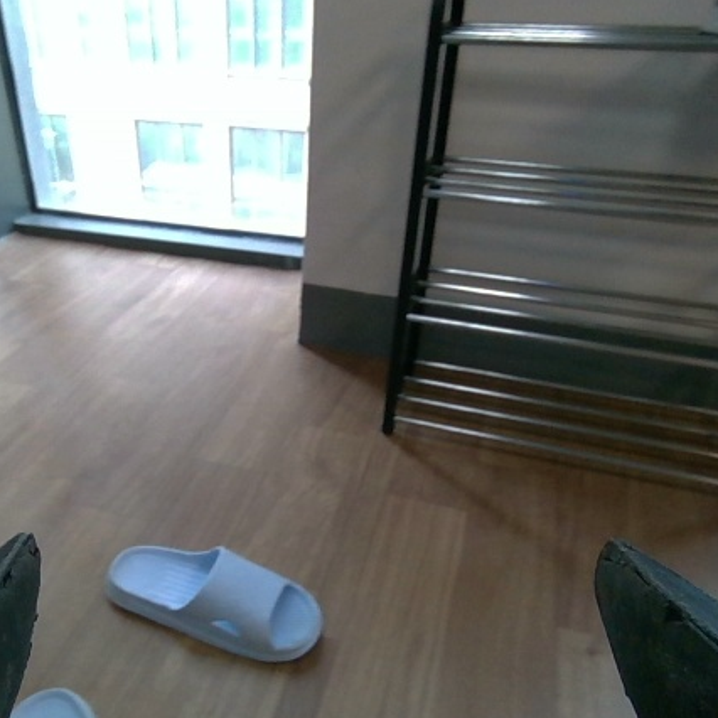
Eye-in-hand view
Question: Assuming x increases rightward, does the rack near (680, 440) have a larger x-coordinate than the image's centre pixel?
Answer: yes

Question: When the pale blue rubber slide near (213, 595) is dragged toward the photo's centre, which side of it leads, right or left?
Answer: right

